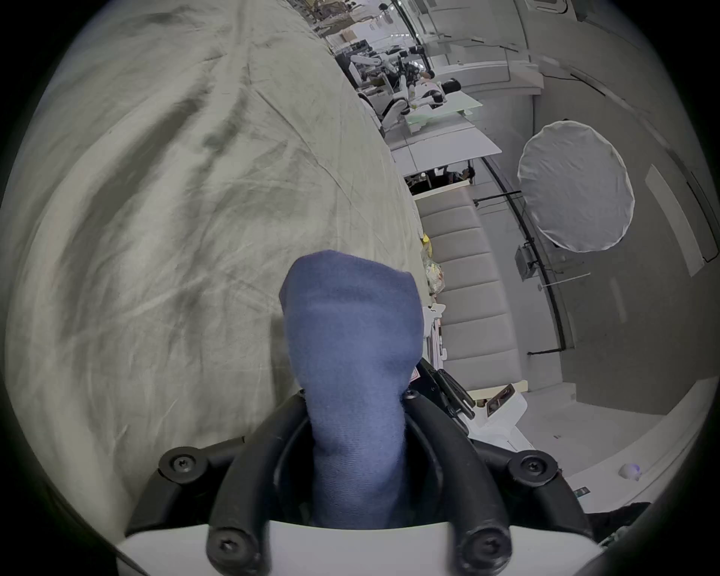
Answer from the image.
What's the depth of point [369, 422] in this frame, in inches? Approx. 2.6in
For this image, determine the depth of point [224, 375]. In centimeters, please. Approx. 8.1cm
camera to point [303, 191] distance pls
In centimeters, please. Approx. 17.3cm
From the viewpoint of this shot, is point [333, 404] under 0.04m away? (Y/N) N
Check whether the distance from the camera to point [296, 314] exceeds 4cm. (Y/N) Y
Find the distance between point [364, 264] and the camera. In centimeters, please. Approx. 9.2cm
